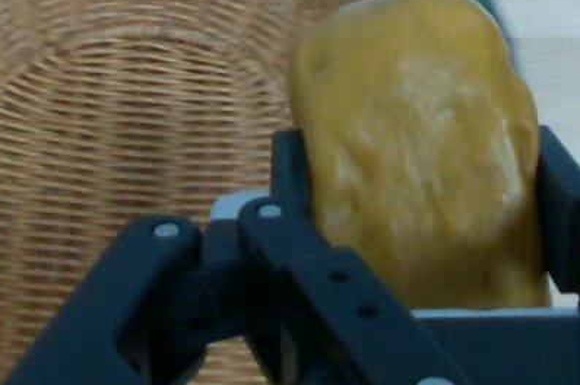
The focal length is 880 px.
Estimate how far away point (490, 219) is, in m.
0.165
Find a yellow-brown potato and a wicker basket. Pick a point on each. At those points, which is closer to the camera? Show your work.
Yellow-brown potato: at (422, 148), depth: about 17.0 cm
Wicker basket: at (19, 133), depth: about 38.9 cm
Comparison: 17.0 < 38.9
Closer to the camera: yellow-brown potato
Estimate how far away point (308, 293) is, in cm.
11.2
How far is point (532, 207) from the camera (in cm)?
16.9
